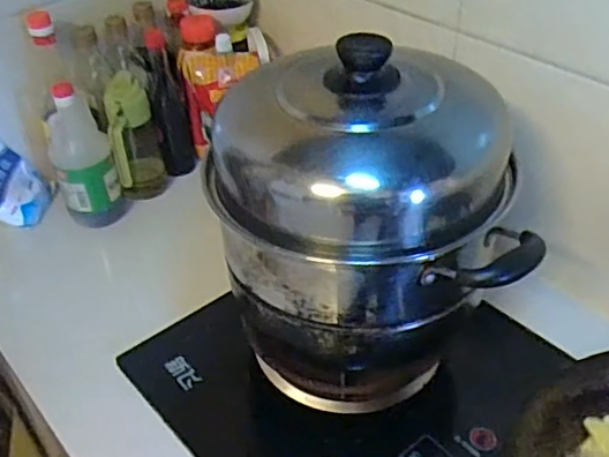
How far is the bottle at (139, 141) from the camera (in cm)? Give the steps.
Edge pixels: (117, 71), (150, 198)
Physical size: about 19.9 cm
Size in the image = sqrt((150 - 117)^2 + (198 - 71)^2) = 131 px
Focal length: about 660 px
Depth = focal length * physical size / size in the image = 660 * 19.9 / 131 = 100.3 cm
